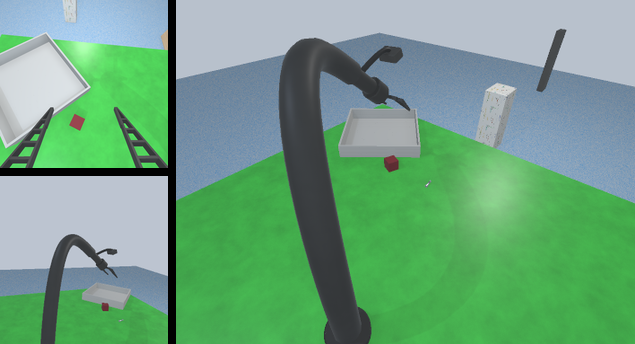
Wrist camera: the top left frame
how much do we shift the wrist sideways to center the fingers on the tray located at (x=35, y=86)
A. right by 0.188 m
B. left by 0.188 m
B. left by 0.188 m
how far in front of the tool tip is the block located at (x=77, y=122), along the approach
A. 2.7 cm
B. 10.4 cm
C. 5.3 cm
B. 10.4 cm
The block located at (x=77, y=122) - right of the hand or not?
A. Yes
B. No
B. No
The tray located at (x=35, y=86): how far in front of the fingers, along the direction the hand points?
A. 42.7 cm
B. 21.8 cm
B. 21.8 cm
